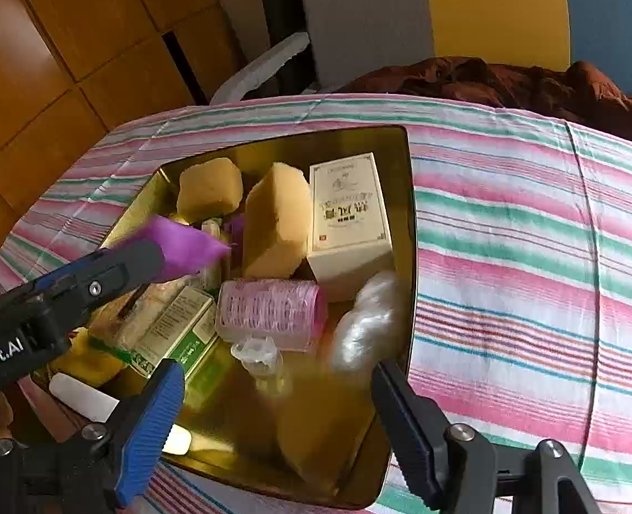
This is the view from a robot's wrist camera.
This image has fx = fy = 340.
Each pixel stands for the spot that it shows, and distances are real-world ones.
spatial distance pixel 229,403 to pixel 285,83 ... 1.02 metres
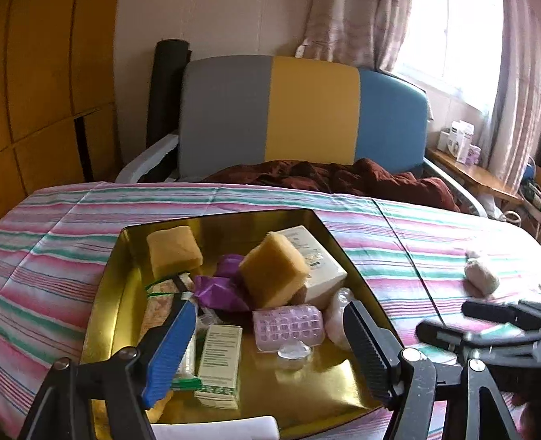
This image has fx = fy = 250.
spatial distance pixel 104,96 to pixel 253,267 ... 1.34 metres
